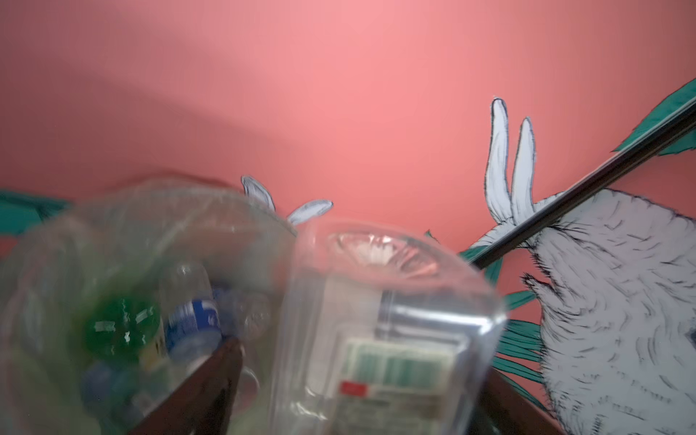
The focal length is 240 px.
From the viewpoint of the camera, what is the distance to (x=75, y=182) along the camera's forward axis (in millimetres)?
301

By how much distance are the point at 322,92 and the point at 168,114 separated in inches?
7.09

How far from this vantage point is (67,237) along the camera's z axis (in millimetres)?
206

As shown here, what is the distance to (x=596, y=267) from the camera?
57.8 centimetres

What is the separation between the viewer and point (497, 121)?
0.419 metres

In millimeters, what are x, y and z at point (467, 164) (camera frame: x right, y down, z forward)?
(248, -83, 478)

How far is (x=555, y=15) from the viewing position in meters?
0.319

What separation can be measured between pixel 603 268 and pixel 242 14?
839mm

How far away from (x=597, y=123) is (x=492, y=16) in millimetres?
376

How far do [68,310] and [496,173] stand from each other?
0.659 m

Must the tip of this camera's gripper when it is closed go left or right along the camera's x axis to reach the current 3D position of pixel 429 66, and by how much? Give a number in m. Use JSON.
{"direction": "right", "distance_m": 0.118}

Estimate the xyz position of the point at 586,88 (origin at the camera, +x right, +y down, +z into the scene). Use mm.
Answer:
(420, -195, 417)

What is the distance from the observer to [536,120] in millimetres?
441

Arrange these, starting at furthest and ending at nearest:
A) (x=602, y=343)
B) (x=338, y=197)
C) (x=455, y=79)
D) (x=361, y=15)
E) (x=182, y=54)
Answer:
1. (x=602, y=343)
2. (x=338, y=197)
3. (x=455, y=79)
4. (x=361, y=15)
5. (x=182, y=54)

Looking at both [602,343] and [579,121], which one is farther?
[602,343]

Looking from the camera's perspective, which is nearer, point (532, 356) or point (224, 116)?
point (224, 116)

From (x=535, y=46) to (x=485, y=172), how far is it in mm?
220

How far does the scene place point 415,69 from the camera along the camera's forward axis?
322 millimetres

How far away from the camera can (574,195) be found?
0.617 metres

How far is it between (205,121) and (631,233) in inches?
33.87

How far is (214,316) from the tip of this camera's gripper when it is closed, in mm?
303

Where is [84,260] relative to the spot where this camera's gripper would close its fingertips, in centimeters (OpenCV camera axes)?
(-22.8, -0.9, 12.4)

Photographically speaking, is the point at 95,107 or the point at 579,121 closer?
the point at 95,107

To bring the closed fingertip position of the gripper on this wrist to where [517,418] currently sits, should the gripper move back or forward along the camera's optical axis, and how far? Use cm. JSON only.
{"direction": "back", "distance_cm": 3.5}

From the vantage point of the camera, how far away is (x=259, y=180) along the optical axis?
0.376 m

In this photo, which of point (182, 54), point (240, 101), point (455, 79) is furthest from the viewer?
point (455, 79)

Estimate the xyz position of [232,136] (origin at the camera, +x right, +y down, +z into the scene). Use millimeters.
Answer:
(-141, -89, 318)
